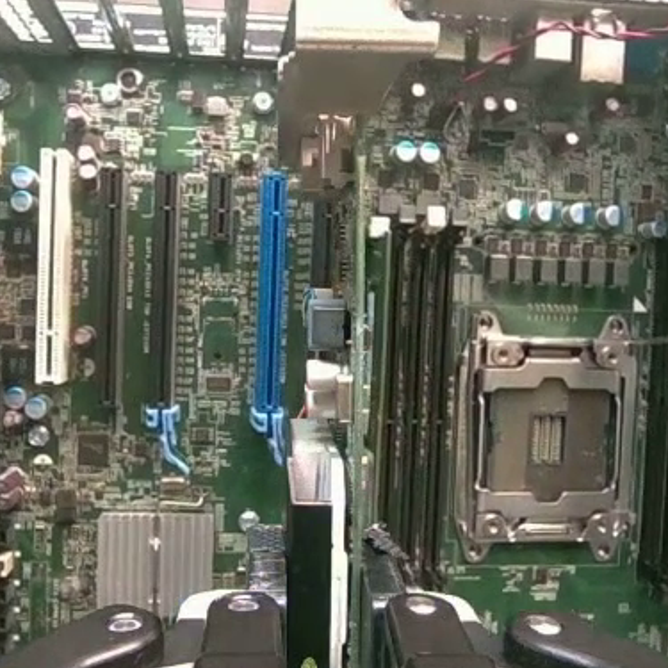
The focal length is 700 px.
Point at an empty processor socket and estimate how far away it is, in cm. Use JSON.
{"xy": [556, 431], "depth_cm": 28.8}
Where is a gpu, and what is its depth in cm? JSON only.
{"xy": [309, 585], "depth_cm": 12.4}
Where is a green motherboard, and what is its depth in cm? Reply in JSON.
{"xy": [200, 360], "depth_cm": 27.5}
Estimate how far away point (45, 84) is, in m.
0.27
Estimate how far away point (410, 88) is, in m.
0.28
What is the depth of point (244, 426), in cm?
27.8
